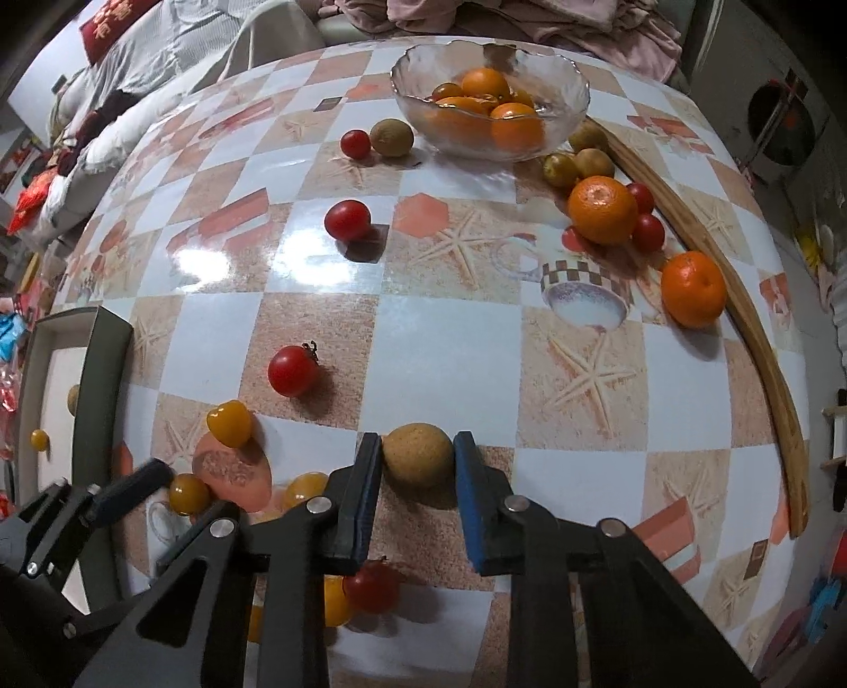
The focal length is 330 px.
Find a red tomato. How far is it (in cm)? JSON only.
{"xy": [292, 369], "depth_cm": 12.6}
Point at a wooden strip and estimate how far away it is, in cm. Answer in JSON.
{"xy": [677, 213], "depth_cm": 13.7}
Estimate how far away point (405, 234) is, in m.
0.16
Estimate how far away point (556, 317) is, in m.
0.14
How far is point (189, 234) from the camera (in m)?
0.18
